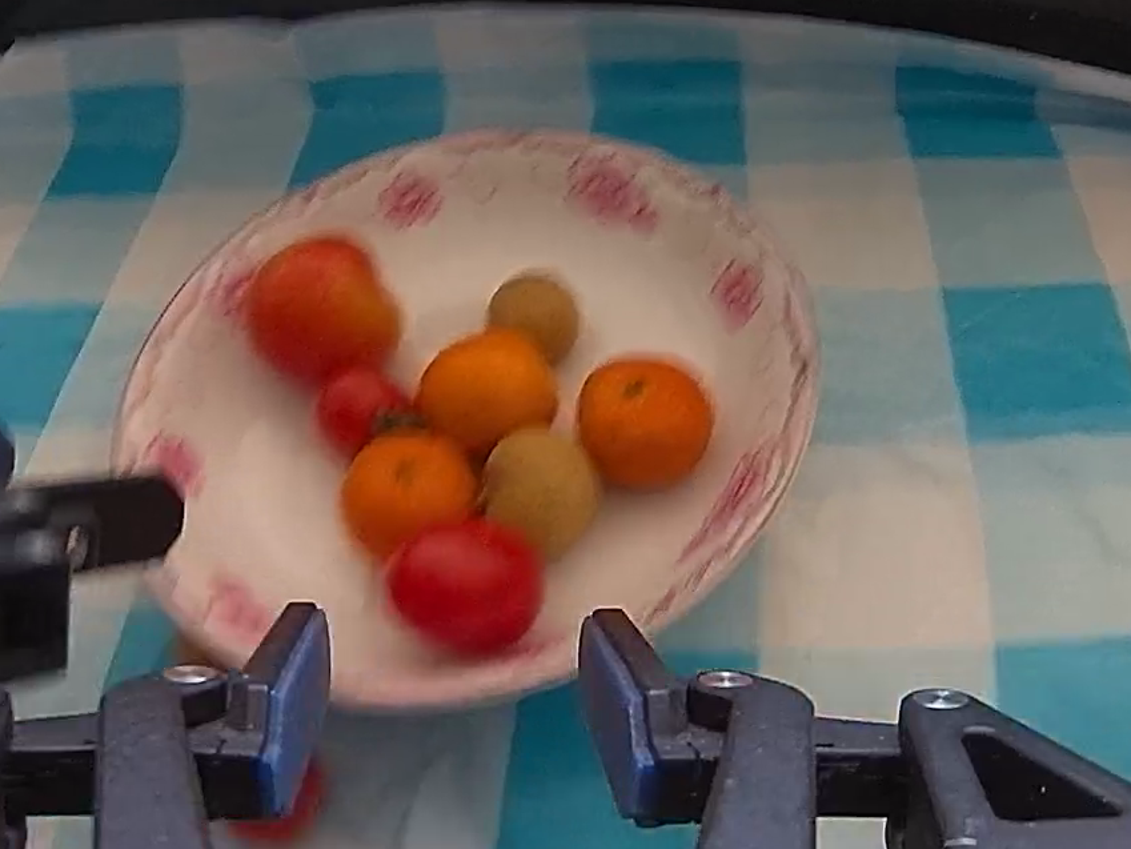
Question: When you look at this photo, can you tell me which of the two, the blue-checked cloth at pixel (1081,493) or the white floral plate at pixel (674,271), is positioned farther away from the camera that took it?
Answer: The white floral plate.

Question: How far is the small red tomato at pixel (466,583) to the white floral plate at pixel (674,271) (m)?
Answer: Approximately 0.119 m.

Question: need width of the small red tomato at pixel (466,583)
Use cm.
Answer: Approximately 3.2 cm.

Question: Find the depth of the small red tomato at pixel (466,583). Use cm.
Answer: Approximately 20.3 cm.

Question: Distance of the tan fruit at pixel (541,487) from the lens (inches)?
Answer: Approximately 8.8 in.

